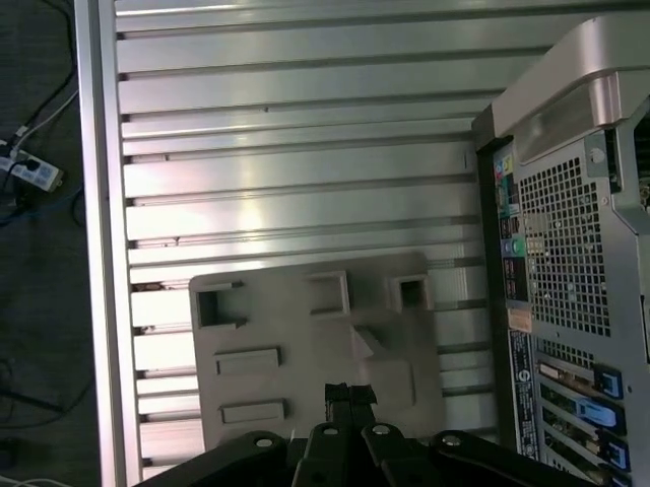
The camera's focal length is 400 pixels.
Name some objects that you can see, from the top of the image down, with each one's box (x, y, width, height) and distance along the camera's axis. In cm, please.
1. black cable: [7, 0, 70, 148]; 121.4 cm
2. white power strip: [0, 140, 64, 52]; 117.6 cm
3. gray plastic board: [190, 254, 255, 194]; 36.0 cm

